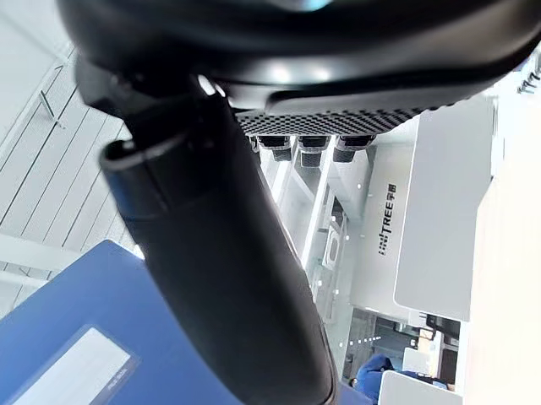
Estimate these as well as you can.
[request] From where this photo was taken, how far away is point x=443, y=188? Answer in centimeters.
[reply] 107.6
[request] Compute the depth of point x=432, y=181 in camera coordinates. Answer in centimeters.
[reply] 110.7
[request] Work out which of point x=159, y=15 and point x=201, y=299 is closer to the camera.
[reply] point x=159, y=15
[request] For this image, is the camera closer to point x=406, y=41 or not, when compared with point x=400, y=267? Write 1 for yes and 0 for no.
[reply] 1
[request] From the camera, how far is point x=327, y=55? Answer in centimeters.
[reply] 4.1
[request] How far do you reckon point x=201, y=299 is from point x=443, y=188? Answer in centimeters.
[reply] 124.2
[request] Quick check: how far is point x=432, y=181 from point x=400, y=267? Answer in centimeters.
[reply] 40.0
